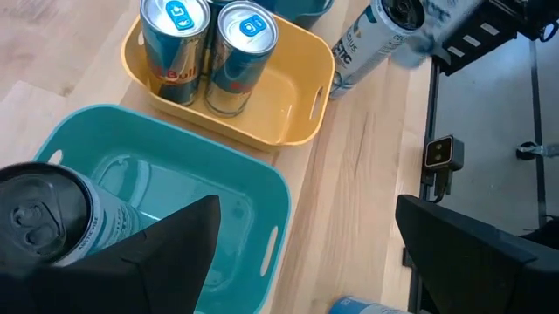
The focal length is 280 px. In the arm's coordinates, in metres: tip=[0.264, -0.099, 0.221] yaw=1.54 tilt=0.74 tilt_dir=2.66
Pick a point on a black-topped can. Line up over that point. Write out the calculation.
Black-topped can: at (65, 219)
Going straight down, the gripper lands at: (215, 234)
Offset right in the image ≈ -0.099 m
Offset up in the image ≈ -0.001 m
Image right, in the arm's axes = (cos(yaw), sin(yaw)) = (cos(1.54), sin(1.54)) = (0.031, 1.000)
Image up, in the arm's axes = (-sin(yaw), cos(yaw)) = (-1.000, 0.031)
Move = offset right * image right + offset up * image up = -0.099 * (0.031, 1.000) + (-0.001) * (-1.000, 0.031) = (-0.002, -0.099) m
Goal = tip + move = (0.264, -0.099) + (-0.002, -0.099) = (0.262, -0.198) m
Length of the move = sqrt((-0.002)^2 + (-0.099)^2) = 0.099 m
Lined up before the move (within 0.02 m)? 0.099 >= 0.02, so no
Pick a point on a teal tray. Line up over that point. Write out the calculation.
Teal tray: at (160, 166)
Going straight down, the gripper lands at: (215, 234)
Offset right in the image ≈ -0.065 m
Offset up in the image ≈ 0.071 m
Image right, in the arm's axes = (cos(yaw), sin(yaw)) = (cos(1.54), sin(1.54)) = (0.031, 1.000)
Image up, in the arm's axes = (-sin(yaw), cos(yaw)) = (-1.000, 0.031)
Move = offset right * image right + offset up * image up = -0.065 * (0.031, 1.000) + 0.071 * (-1.000, 0.031) = (-0.073, -0.063) m
Goal = tip + move = (0.264, -0.099) + (-0.073, -0.063) = (0.191, -0.162) m
Length of the move = sqrt((-0.073)^2 + (-0.063)^2) = 0.096 m
Lined up before the move (within 0.02 m)? 0.096 >= 0.02, so no
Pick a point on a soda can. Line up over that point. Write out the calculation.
Soda can: at (175, 18)
Going straight down, the gripper lands at: (215, 234)
Offset right in the image ≈ -0.063 m
Offset up in the image ≈ 0.153 m
Image right, in the arm's axes = (cos(yaw), sin(yaw)) = (cos(1.54), sin(1.54)) = (0.031, 1.000)
Image up, in the arm's axes = (-sin(yaw), cos(yaw)) = (-1.000, 0.031)
Move = offset right * image right + offset up * image up = -0.063 * (0.031, 1.000) + 0.153 * (-1.000, 0.031) = (-0.155, -0.058) m
Goal = tip + move = (0.264, -0.099) + (-0.155, -0.058) = (0.109, -0.157) m
Length of the move = sqrt((-0.155)^2 + (-0.058)^2) = 0.165 m
Lined up before the move (within 0.02 m)? 0.165 >= 0.02, so no
